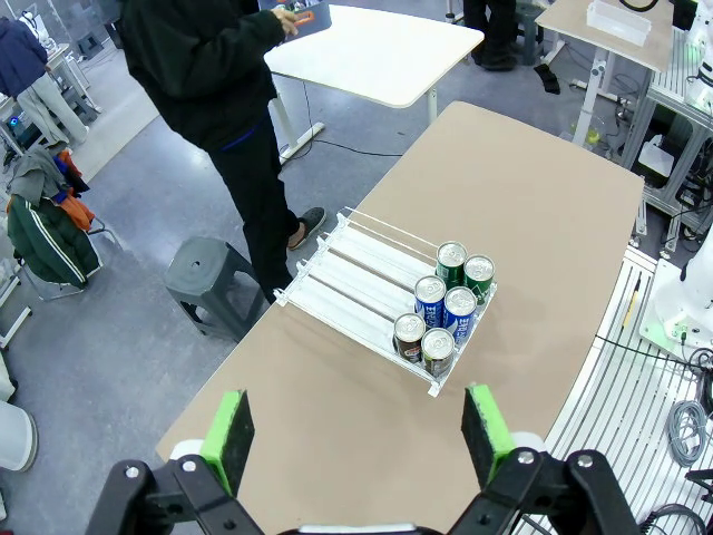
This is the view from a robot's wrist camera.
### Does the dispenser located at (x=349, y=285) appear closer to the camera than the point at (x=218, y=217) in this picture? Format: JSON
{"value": true}

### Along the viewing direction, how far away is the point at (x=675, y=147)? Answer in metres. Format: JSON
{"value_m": 1.561}

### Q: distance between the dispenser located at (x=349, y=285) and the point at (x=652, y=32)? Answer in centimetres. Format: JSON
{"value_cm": 185.2}

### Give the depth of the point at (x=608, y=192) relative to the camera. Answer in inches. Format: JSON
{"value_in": 33.4}

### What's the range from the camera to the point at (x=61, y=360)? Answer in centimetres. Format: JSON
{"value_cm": 186.1}

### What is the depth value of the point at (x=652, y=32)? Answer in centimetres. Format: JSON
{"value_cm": 125.8}

